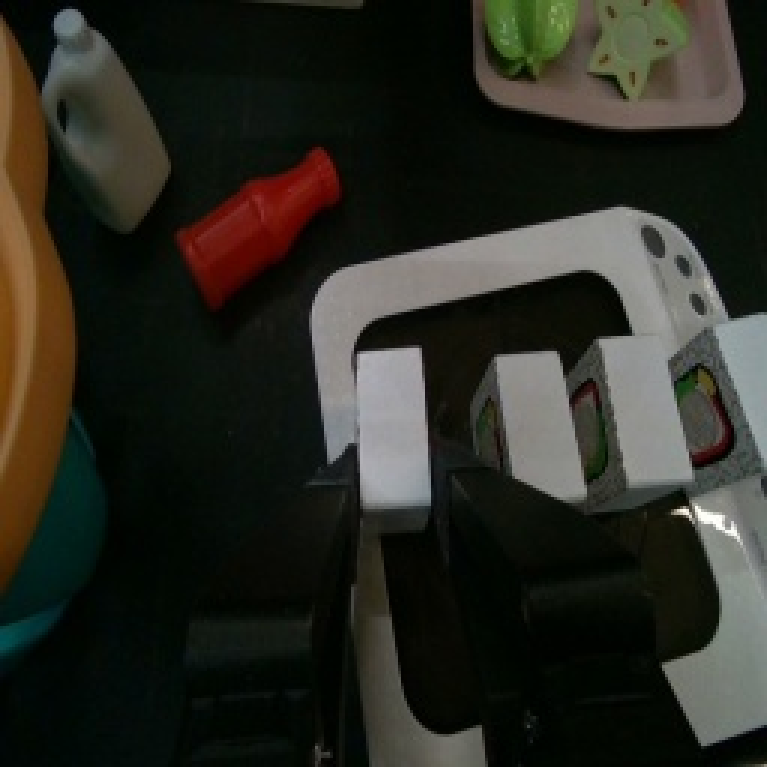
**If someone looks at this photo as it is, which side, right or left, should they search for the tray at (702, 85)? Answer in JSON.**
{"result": "right"}

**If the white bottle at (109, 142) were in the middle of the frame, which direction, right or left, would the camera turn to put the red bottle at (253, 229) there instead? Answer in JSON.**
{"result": "right"}

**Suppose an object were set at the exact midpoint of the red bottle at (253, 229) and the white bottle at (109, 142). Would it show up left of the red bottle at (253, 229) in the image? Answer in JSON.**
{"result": "yes"}

